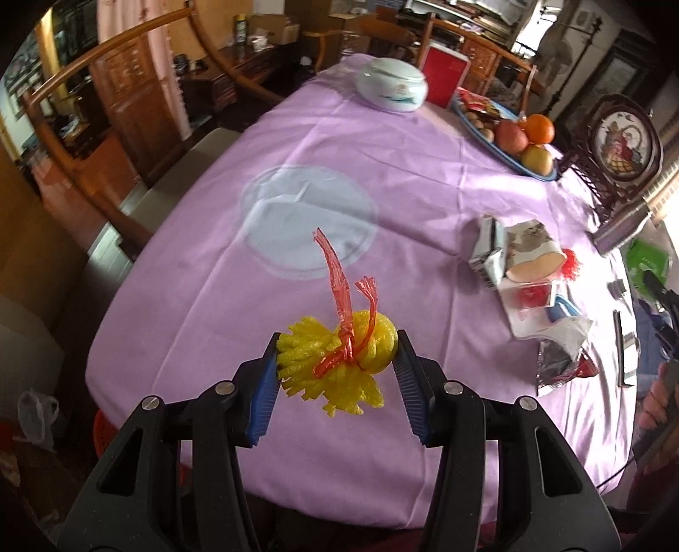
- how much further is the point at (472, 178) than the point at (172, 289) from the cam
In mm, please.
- 153 mm.
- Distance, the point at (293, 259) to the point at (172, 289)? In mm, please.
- 126 mm.
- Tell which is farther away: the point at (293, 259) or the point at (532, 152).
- The point at (532, 152).
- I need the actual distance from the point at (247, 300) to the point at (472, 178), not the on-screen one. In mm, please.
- 375 mm.
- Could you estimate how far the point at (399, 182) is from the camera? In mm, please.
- 330 mm.
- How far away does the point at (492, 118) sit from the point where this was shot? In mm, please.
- 427 mm.
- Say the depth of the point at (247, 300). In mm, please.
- 229 mm.
